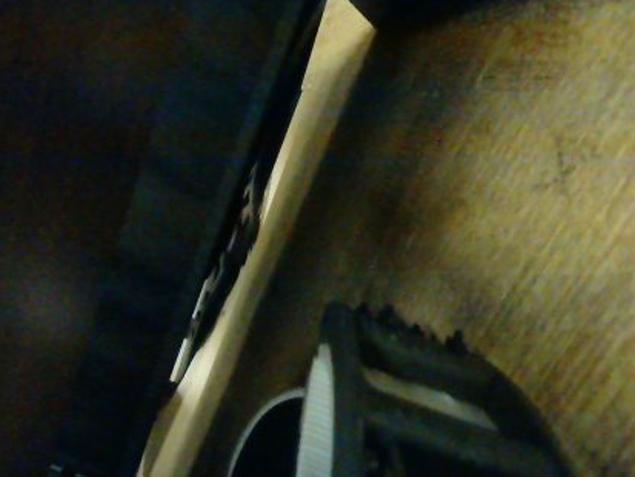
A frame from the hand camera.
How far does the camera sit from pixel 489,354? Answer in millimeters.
87 mm
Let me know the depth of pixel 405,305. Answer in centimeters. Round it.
12 cm
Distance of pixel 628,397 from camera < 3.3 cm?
no
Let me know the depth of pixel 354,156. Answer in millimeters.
214 mm
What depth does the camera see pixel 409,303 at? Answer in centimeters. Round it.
12 cm
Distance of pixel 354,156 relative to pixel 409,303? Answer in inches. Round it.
4 in
